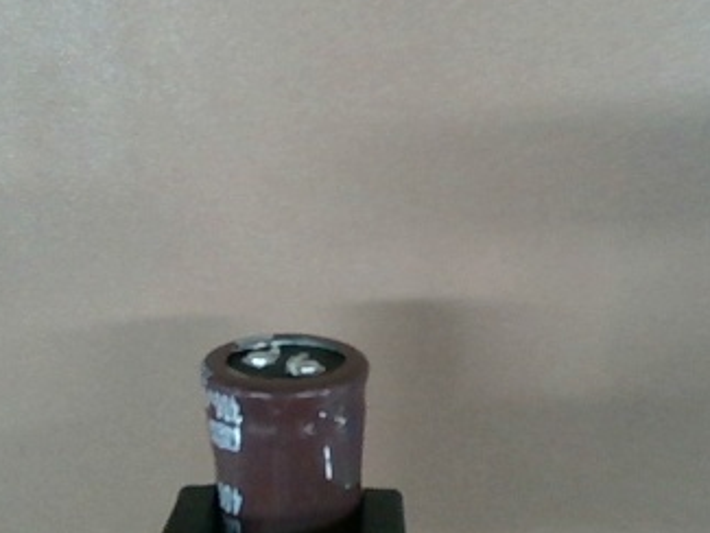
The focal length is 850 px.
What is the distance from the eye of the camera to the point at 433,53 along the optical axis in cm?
20.5

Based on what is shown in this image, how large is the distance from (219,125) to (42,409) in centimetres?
9.1

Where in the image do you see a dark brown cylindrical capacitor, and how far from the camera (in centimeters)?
[287,444], 14.0 centimeters

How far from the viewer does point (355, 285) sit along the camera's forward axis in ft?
0.714

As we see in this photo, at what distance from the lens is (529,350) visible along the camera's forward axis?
0.721 ft

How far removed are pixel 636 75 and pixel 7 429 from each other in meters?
0.188

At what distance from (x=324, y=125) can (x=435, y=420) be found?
0.082 metres

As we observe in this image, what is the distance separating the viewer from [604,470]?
22.6 centimetres

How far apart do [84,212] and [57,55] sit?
0.131 feet

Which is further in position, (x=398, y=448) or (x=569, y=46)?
(x=398, y=448)

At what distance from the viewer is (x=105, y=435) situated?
0.229m

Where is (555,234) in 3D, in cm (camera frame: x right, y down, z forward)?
(5.0, -0.8, 21.3)

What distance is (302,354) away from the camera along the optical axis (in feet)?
0.511

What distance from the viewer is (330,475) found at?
0.144 metres

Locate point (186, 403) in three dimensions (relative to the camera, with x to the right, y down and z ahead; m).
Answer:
(-0.045, 0.036, 0.226)

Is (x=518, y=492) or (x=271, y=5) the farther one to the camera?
(x=518, y=492)

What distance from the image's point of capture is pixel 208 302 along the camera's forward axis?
0.722 feet
